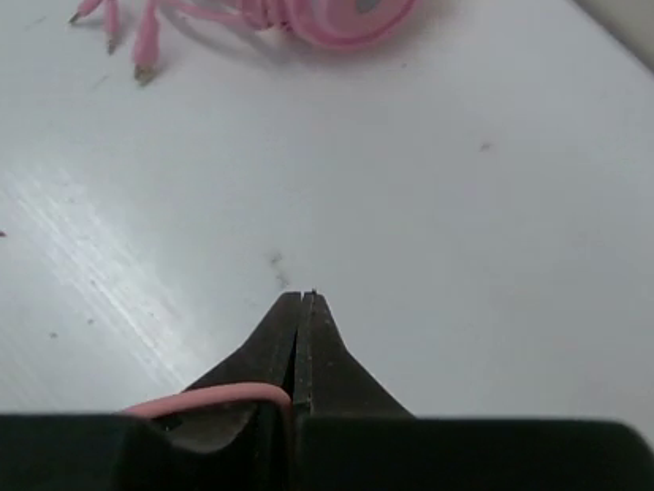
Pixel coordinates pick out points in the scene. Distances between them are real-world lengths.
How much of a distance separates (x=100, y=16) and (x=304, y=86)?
0.492ft

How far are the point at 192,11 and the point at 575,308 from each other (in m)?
0.313

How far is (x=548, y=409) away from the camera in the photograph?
379 mm

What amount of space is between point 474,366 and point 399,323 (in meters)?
0.052

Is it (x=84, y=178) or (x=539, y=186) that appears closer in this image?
(x=84, y=178)

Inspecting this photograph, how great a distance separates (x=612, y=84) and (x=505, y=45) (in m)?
0.083

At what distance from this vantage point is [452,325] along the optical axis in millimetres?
388

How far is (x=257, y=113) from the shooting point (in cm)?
41.5

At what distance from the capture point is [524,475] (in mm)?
32

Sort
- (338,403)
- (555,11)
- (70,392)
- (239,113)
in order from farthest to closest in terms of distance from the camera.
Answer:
(555,11), (239,113), (70,392), (338,403)

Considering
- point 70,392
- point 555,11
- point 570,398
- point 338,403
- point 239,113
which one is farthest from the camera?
point 555,11

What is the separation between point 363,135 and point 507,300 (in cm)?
14.3

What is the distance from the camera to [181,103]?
1.350 ft

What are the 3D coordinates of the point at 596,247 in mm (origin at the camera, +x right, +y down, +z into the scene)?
(179, 1, 413)

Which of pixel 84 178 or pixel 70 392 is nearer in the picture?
pixel 70 392

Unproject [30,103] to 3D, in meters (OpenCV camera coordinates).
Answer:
(-0.193, -0.092, 0.400)

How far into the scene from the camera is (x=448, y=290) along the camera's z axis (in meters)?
0.394

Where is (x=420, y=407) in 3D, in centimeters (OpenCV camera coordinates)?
(5.6, 9.6, 37.1)

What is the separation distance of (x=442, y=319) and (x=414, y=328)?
1.9 centimetres

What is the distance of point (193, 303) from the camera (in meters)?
0.375

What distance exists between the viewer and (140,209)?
1.273ft

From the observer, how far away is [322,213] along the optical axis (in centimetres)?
40.0

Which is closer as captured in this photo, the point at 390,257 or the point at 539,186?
the point at 390,257
